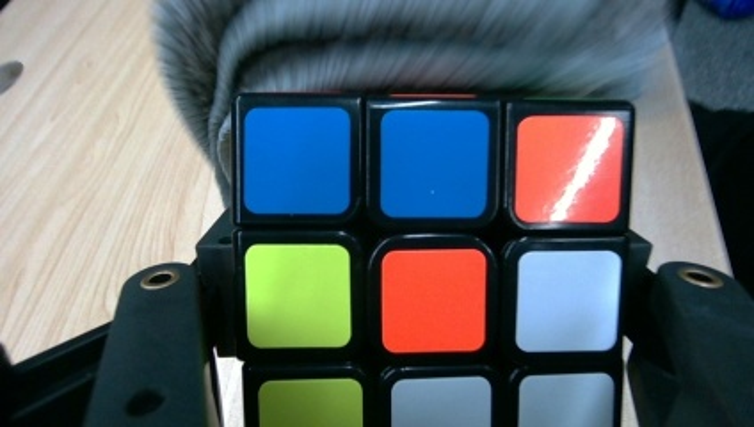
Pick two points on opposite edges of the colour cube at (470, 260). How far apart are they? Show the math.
Real span ~ 7.1 cm
Edge pixels: (237, 260), (623, 260)
Apparent span = 623 - 237 = 386 px
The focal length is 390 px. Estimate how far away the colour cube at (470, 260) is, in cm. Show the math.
Depth = focal length * real span / apparent span = 390 * 7.1 / 386 = 7.2 cm
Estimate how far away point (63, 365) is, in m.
0.065
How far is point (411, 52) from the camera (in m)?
0.084
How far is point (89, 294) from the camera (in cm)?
20.9
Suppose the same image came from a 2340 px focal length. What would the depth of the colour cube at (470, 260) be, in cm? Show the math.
Depth = focal length * real span / apparent span = 2340 * 7.1 / 386 = 43.0 cm
